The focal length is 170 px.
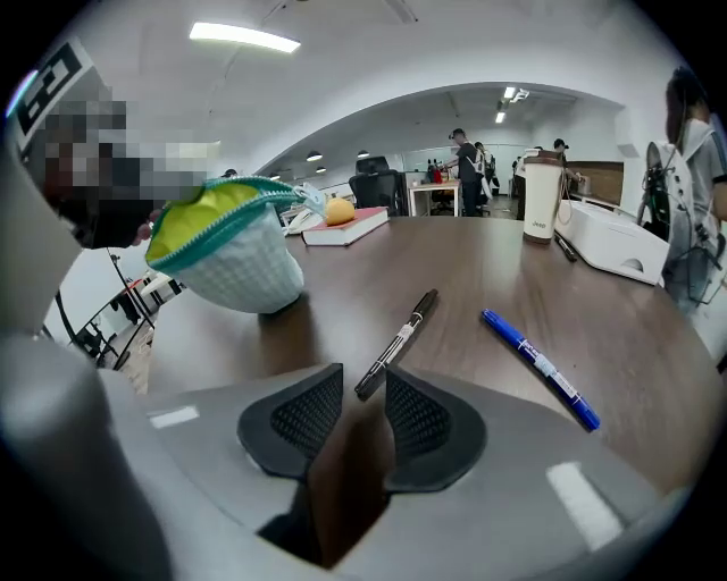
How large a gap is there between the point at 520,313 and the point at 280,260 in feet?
0.870

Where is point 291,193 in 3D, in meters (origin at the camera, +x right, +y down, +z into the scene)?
(-0.061, -0.076, 0.128)

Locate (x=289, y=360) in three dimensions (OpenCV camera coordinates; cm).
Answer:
(-7.5, 7.8, 15.5)

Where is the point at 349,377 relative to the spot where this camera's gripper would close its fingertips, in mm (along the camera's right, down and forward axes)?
(-5, 25, 25)

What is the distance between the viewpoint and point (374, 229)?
1.716ft

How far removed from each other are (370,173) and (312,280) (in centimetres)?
161.7

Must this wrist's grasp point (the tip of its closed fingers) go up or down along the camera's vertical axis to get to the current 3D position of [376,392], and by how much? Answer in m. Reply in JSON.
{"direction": "down", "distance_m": 0.030}

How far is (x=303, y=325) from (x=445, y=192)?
3.941 metres

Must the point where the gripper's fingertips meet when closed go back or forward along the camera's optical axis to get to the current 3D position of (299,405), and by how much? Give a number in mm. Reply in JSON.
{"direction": "back", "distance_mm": 44}

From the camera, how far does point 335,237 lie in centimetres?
43.7

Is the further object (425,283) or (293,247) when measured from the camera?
(293,247)

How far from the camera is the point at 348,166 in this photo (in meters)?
4.776

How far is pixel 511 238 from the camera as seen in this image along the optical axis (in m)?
0.301

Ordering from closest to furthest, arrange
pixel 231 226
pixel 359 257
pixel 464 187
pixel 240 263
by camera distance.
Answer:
pixel 231 226 < pixel 240 263 < pixel 359 257 < pixel 464 187

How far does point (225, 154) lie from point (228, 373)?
225.05 inches

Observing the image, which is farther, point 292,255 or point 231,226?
point 292,255

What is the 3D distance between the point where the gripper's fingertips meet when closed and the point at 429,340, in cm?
7.9

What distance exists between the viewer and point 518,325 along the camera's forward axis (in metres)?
0.133

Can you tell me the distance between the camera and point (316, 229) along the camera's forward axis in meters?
0.466

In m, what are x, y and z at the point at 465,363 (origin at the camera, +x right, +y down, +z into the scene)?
(0.082, 0.065, 0.119)

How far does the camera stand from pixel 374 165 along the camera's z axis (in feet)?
4.765

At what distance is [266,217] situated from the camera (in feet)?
0.421

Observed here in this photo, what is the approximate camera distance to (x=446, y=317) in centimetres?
16.7

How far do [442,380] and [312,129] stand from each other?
395.2 centimetres

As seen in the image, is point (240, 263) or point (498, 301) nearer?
point (240, 263)

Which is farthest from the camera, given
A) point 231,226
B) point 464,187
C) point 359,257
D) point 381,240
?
point 464,187

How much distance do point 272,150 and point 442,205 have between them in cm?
420.7
